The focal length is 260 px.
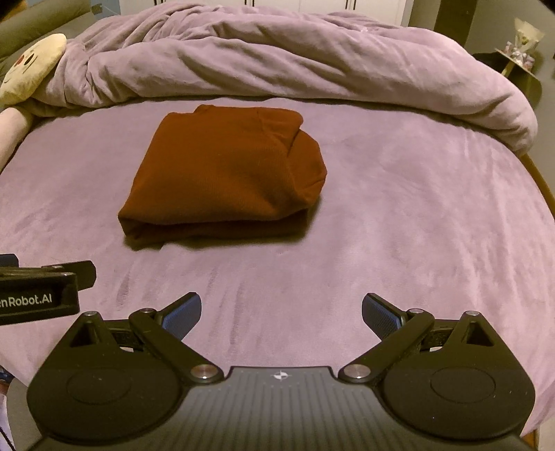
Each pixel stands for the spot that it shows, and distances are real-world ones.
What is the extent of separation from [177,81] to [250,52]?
16.4 cm

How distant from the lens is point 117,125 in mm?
414

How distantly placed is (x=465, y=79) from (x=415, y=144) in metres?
0.258

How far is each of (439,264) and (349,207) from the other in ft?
0.434

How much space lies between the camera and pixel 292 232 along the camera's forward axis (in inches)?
10.99

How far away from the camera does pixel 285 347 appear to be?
0.214 meters

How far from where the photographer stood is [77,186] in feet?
1.010

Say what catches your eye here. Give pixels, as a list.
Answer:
- small side table (519, 69)

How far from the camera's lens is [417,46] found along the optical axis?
0.399 meters

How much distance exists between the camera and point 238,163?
0.282 m

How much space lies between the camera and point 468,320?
0.237 feet

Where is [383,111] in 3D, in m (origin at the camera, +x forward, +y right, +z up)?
(0.454, 0.204, 0.252)

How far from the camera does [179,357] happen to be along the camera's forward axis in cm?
6.2

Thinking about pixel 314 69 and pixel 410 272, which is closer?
pixel 410 272

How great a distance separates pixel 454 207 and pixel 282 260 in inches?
10.67

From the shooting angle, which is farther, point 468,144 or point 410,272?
point 468,144

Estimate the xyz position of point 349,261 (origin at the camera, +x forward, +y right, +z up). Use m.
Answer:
(0.265, 0.070, -0.027)

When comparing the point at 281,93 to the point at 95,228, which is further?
the point at 281,93
